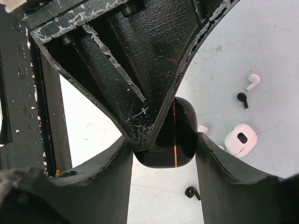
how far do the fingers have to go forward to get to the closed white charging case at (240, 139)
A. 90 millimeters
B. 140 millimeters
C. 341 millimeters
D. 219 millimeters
A
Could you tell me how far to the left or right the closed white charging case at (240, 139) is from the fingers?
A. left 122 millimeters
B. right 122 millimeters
B
